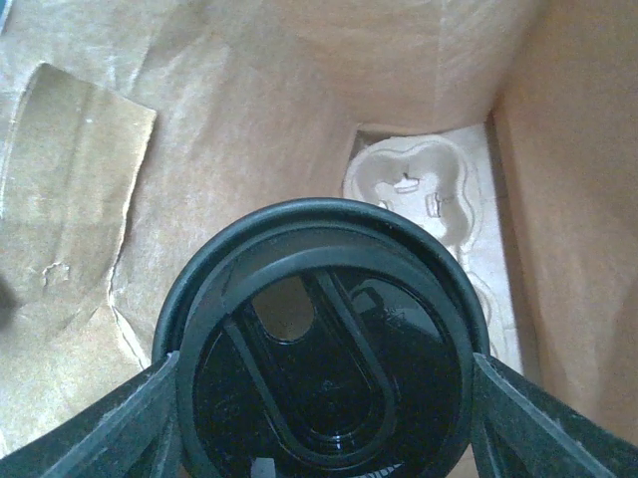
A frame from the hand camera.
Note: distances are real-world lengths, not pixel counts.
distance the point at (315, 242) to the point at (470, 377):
5.0 centimeters
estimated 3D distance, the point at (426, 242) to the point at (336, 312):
3.1 centimeters
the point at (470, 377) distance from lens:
9.4 centimeters
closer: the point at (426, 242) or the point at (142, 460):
The point at (142, 460)
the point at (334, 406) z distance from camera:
9.6 centimeters
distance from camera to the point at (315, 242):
9.0 centimeters
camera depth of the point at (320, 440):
9.6 centimeters
